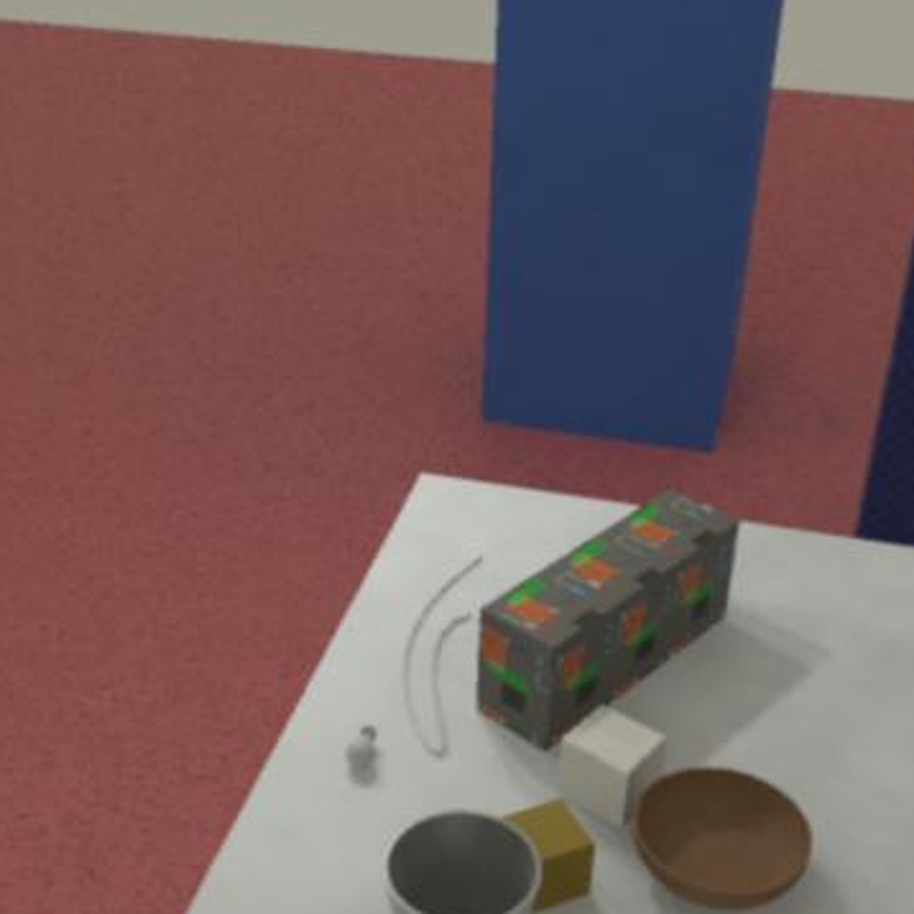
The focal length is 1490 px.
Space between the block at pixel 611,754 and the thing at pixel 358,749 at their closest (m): 0.128
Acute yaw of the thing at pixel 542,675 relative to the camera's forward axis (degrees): 42
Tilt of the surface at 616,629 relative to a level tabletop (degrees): 90
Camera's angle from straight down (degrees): 60
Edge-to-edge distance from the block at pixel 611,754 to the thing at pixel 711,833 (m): 0.009
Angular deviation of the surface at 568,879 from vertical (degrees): 0
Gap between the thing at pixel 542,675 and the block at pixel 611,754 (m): 0.029
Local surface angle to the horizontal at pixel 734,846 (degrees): 0
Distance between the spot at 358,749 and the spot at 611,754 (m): 0.176
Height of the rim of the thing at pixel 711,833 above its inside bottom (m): 0.030
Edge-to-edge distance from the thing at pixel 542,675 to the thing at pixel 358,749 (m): 0.081
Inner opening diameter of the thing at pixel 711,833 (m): 0.109
